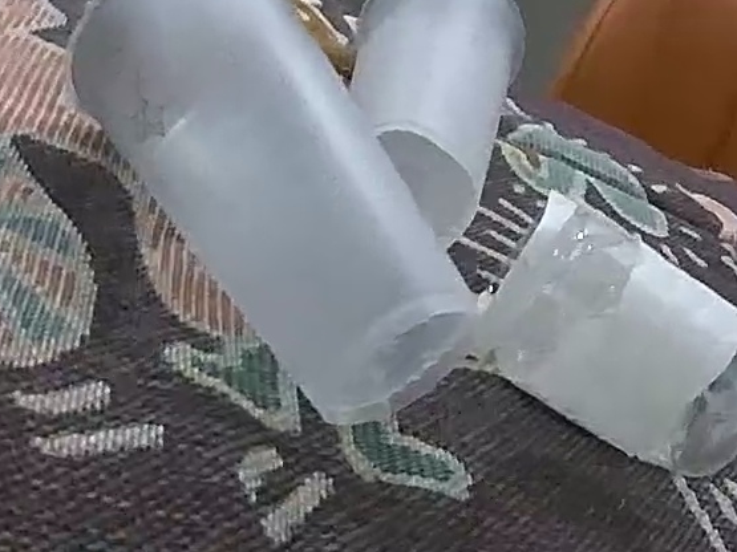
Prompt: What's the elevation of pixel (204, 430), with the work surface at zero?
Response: 0 mm

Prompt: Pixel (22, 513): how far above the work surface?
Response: 0 mm

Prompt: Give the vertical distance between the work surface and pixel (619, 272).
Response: 56 mm

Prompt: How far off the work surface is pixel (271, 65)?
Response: 66 mm

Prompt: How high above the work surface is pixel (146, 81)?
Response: 45 mm

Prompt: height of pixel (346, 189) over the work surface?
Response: 54 mm

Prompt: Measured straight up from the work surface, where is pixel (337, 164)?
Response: 57 mm

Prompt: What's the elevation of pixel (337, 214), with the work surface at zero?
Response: 50 mm

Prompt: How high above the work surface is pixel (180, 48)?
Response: 59 mm

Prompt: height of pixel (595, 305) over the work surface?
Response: 45 mm

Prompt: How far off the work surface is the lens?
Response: 169 mm

